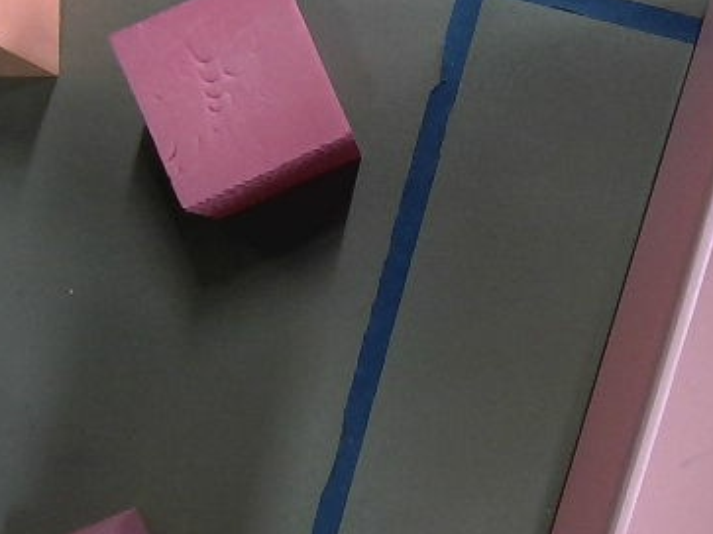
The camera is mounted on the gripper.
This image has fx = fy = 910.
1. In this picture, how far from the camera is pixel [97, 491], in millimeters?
approx. 357 mm
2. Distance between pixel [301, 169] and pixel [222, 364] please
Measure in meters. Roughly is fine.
approx. 0.09 m
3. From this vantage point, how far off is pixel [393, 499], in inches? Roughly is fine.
approx. 14 in
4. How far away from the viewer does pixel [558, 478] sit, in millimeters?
approx. 346 mm
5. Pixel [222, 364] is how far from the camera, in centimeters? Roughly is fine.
approx. 35 cm
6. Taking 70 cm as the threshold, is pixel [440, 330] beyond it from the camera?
no
